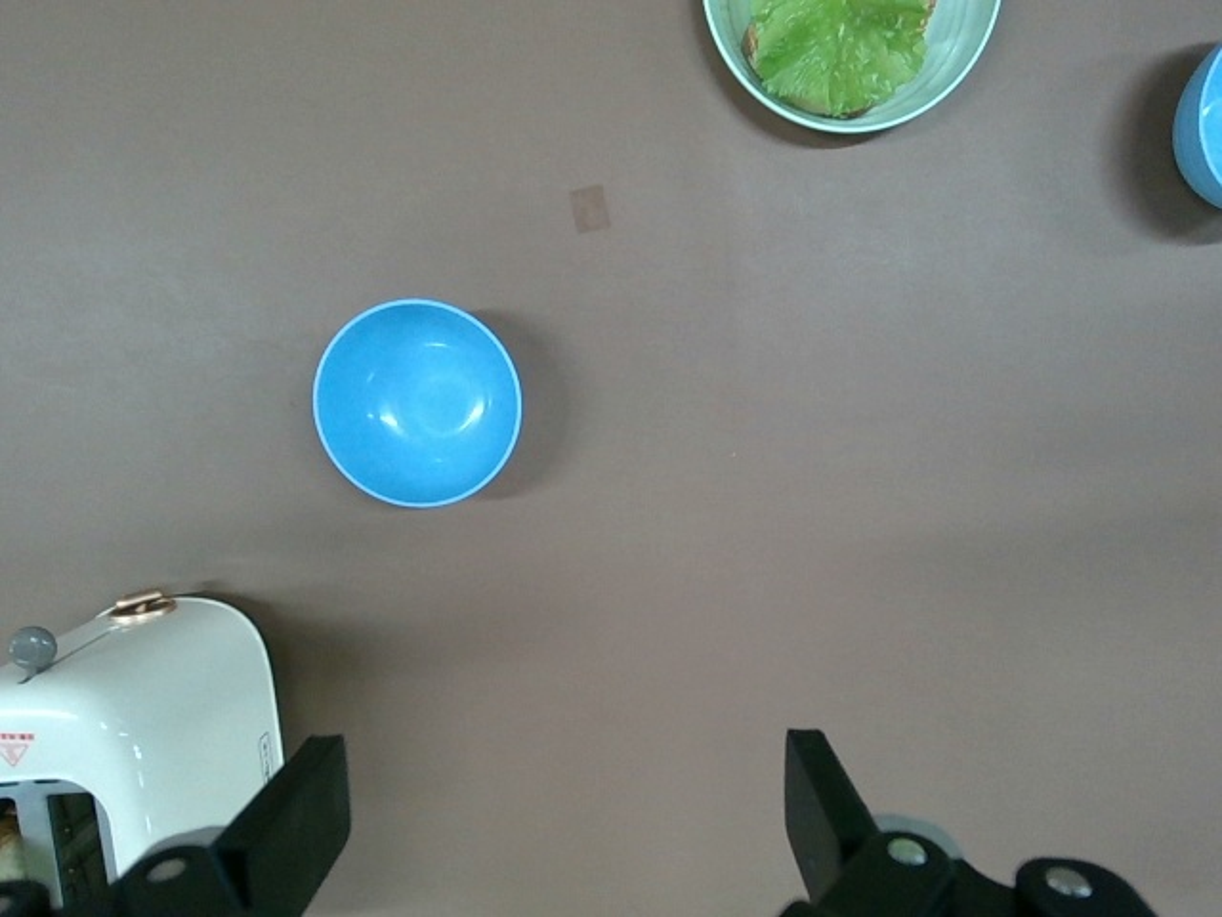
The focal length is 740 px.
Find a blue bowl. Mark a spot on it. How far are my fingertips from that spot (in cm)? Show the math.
Where the fingertips would meet: pixel (570, 746), depth ≈ 16.4 cm
Blue bowl: pixel (417, 390), depth ≈ 52.3 cm
Ahead = object depth − fingertip depth = 52.3 − 16.4 = 35.9 cm
Right of the fingertips ≈ -13.1 cm
Down from the fingertips ≈ -11.6 cm
Total distance = √(ahead² + right² + down²) = √(35.9² + (-13.1)² + (-11.6)²) = 39.9 cm
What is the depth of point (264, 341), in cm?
52.3
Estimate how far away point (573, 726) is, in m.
0.566
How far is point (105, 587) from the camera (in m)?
0.544
